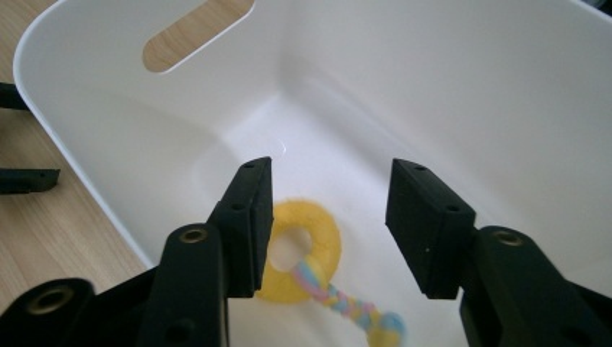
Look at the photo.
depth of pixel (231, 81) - 0.232 m
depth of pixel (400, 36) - 0.198 m
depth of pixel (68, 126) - 0.127 m
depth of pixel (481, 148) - 0.209 m
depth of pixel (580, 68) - 0.139 m
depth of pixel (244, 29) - 0.208 m
